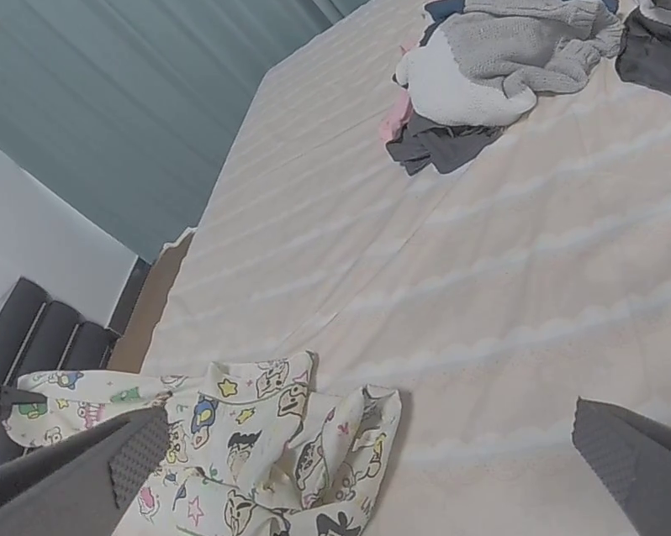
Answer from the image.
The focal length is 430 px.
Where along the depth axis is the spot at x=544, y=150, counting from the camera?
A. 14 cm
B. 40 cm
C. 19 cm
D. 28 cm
B

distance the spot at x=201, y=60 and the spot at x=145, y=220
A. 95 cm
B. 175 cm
A

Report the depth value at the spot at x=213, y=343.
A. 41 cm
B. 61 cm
B

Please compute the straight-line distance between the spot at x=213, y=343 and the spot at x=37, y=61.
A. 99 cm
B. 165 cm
B

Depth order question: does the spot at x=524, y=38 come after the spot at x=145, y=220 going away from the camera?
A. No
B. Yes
A

